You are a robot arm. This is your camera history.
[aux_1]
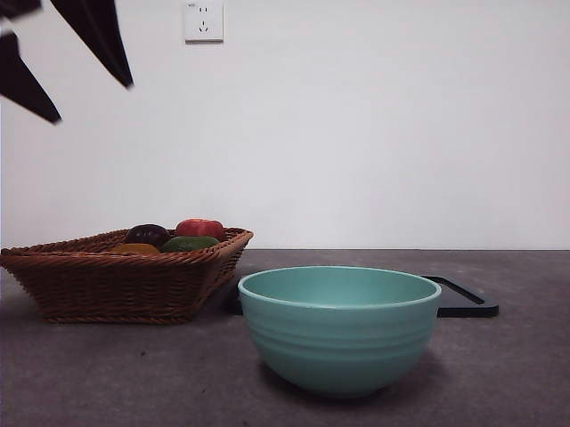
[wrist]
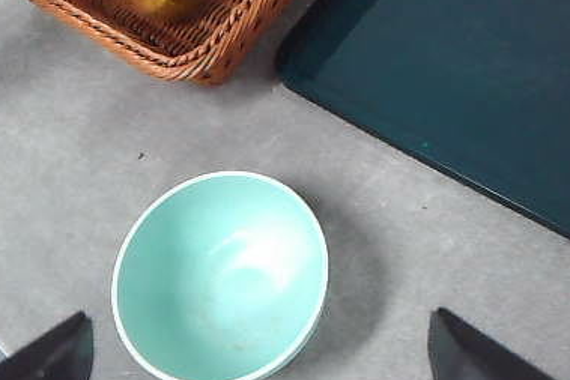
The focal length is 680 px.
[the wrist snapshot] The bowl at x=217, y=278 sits 0.289 metres from the gripper's fingertips.
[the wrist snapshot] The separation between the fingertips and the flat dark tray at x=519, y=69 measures 0.351 metres.
